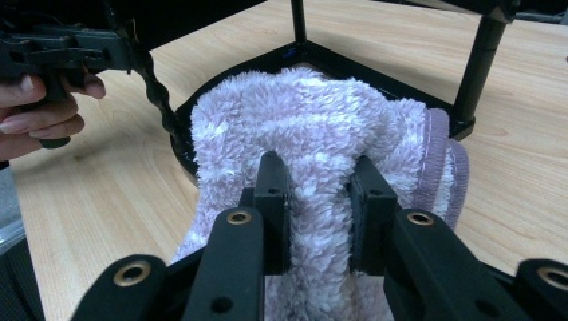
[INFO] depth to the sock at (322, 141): 9.7 centimeters
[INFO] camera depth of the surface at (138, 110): 37.0 centimeters
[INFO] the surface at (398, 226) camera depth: 7.0 centimeters
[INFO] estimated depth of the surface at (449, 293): 4.9 centimeters
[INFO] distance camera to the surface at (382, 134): 10.9 centimeters
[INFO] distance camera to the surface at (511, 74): 31.2 centimeters
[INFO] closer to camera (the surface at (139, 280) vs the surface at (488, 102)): The surface at (139, 280)
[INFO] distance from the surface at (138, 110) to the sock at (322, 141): 34.2 centimeters
